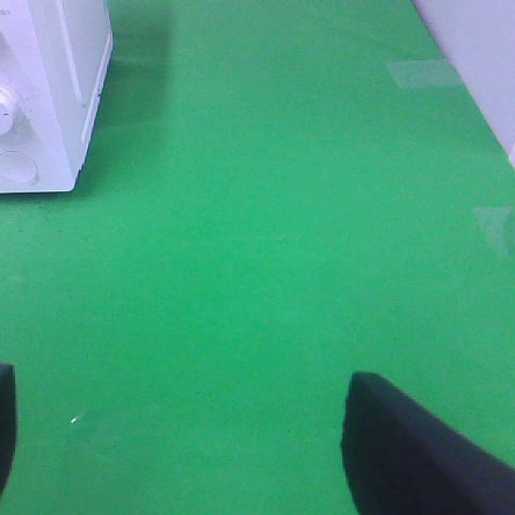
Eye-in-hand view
Estimate the distance between the fingertips and the round button at pixel x=16, y=167. (Unit: millimetres)
Answer:
Roughly 427 millimetres
